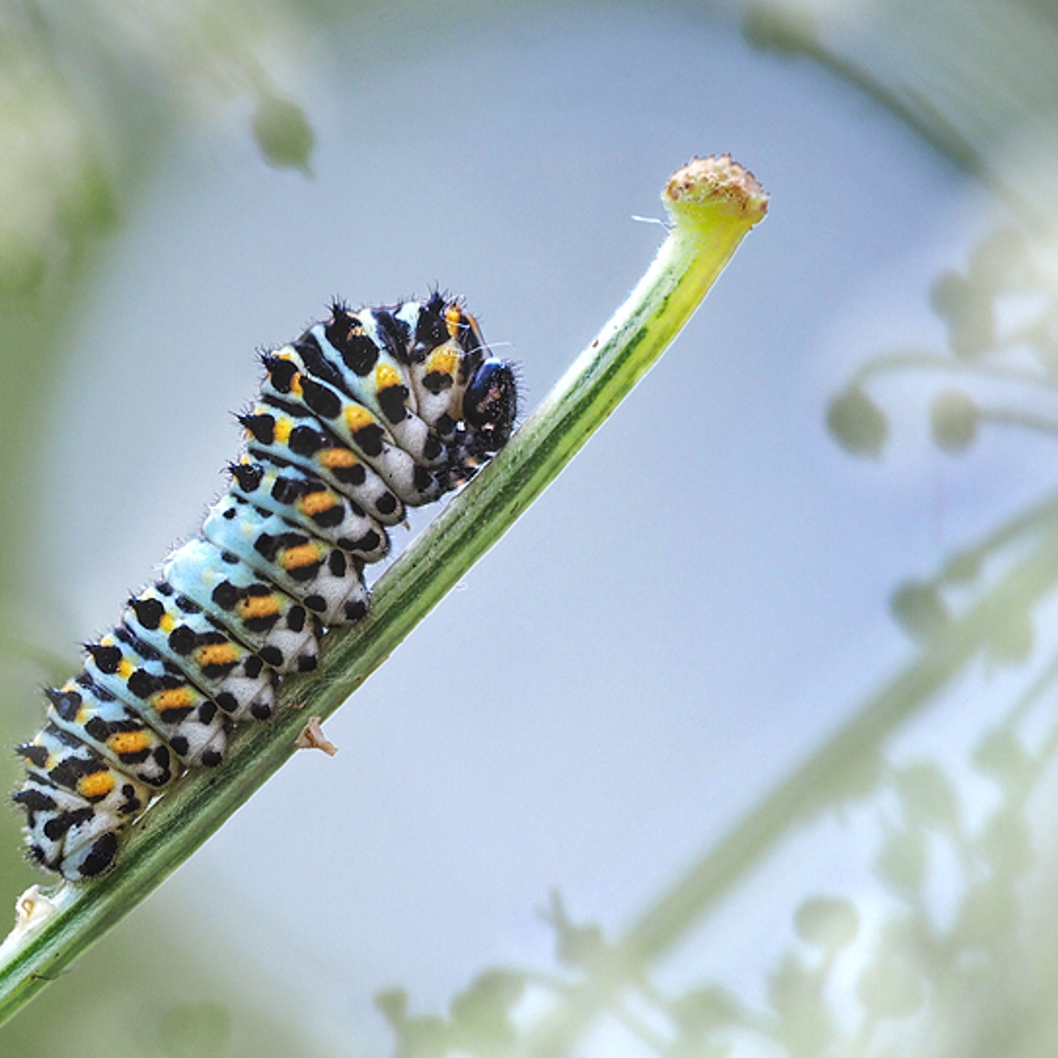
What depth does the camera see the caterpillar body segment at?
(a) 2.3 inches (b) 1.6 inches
a
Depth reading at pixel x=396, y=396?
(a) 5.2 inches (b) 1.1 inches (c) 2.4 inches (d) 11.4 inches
c
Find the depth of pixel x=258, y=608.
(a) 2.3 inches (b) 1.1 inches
a
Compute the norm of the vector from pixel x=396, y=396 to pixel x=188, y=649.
0.4 inches
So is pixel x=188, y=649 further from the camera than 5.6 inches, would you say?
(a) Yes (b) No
b
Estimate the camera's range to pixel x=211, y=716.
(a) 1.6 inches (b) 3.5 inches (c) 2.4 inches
c
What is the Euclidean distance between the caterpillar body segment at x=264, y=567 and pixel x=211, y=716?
0.2 inches
